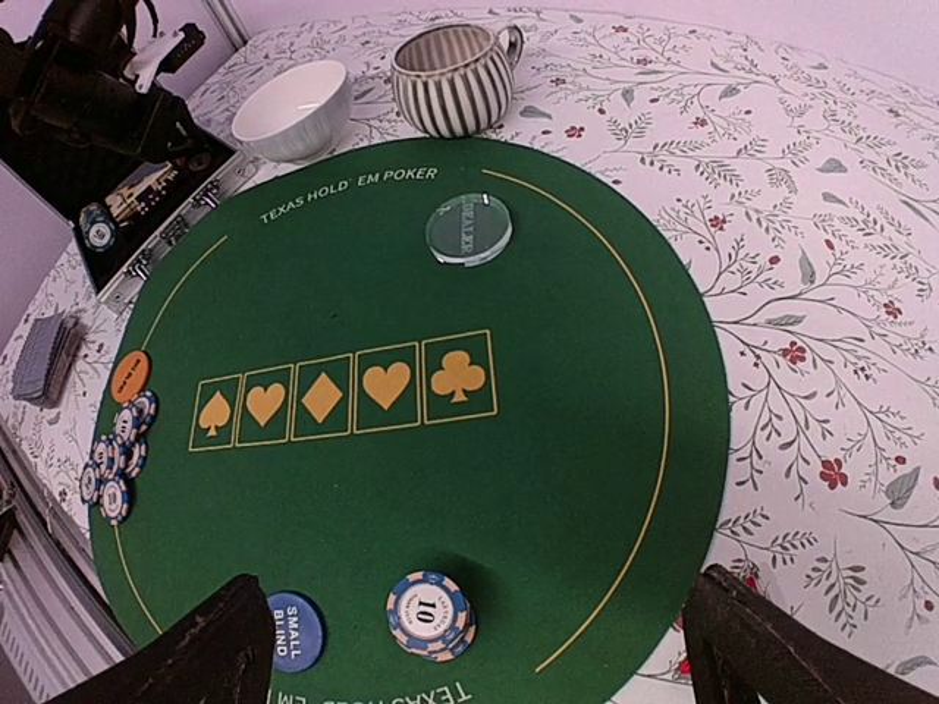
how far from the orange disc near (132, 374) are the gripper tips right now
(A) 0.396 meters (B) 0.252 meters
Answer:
A
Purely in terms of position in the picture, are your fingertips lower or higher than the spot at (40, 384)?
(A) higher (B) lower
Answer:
B
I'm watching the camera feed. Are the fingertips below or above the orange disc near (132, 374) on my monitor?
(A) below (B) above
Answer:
A
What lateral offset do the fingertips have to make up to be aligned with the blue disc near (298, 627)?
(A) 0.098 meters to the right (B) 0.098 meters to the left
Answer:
B
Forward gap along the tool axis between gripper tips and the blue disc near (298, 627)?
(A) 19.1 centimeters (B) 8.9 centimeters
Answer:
B
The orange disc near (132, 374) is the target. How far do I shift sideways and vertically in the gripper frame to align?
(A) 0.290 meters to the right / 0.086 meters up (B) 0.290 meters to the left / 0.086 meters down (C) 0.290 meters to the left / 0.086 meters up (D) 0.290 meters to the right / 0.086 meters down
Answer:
B
